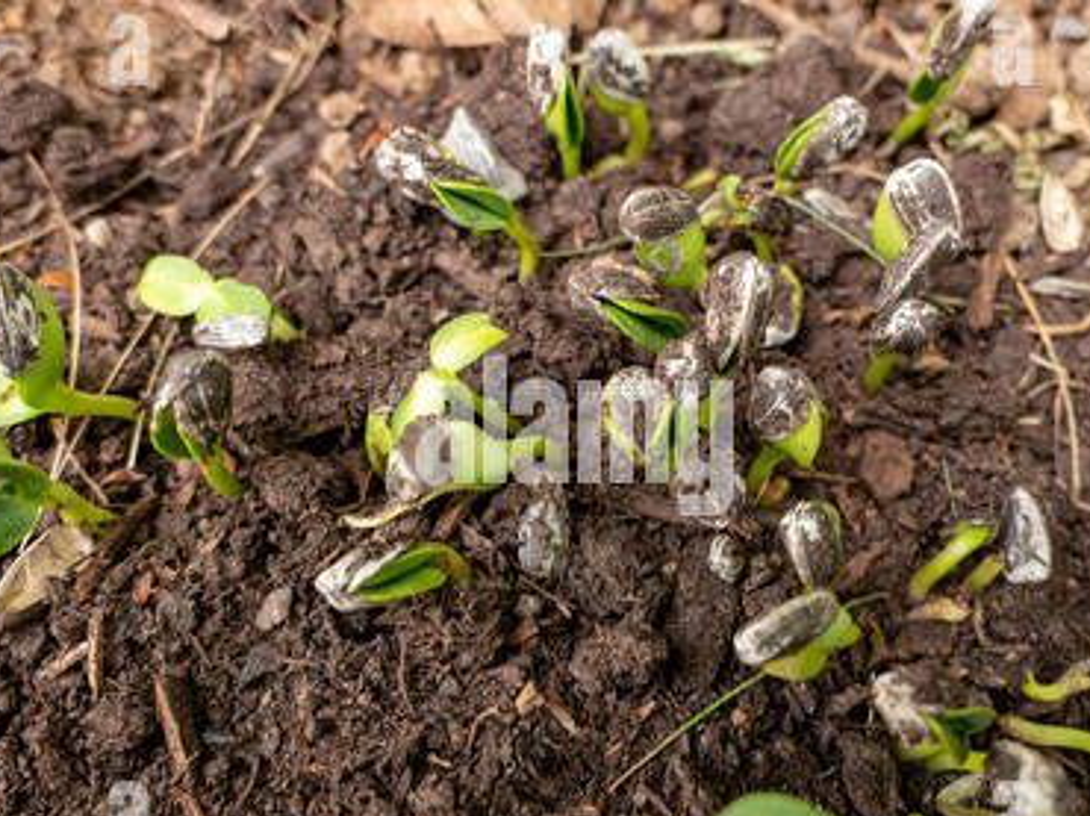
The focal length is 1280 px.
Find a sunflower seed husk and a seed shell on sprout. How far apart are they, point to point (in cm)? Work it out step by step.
Sunflower seed husk: pixel (1, 316), depth ≈ 11.8 cm
Seed shell on sprout: pixel (735, 307), depth ≈ 12.3 cm
Gap in the image plane ≈ 6.8 cm
Depth gap = 12.3 - 11.8 = 0.5 cm
Straight-line distance = sqrt(gap in the image plane^2 + depth gap^2) = sqrt(6.8^2 + 0.5^2) = 6.8 cm
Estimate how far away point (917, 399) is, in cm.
14.8
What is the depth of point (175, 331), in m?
0.147
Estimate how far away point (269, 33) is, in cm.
16.8
